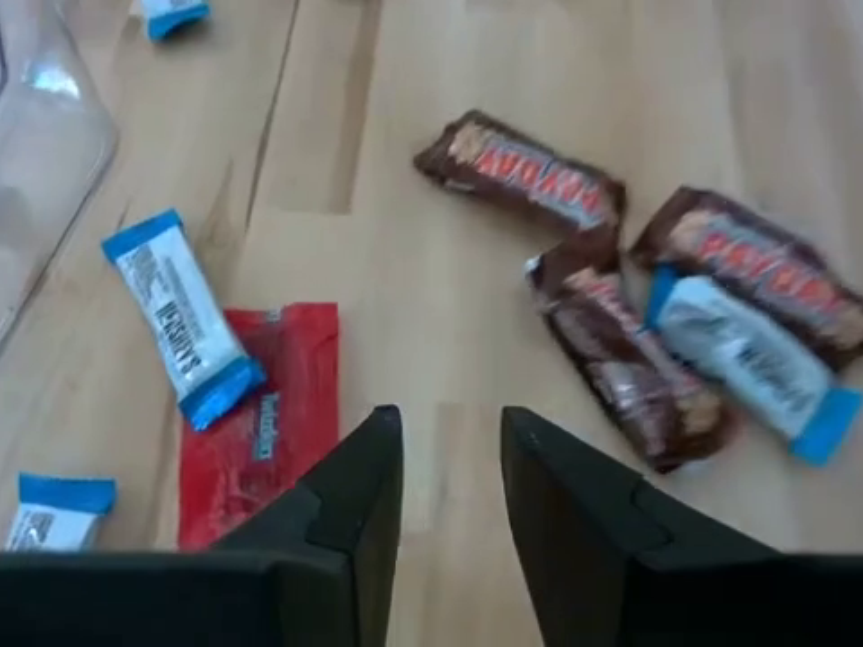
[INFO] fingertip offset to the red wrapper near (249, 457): Left by 2.6 inches / down by 2.3 inches / forward by 3.3 inches
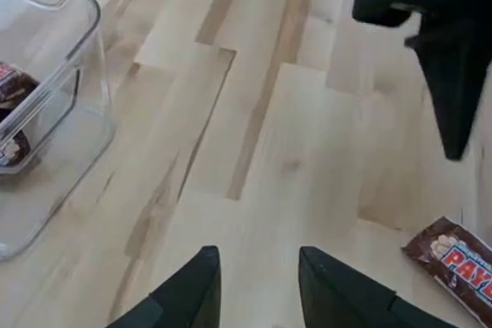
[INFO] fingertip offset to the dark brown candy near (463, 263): Right by 5.7 inches / down by 2.9 inches / forward by 5.0 inches
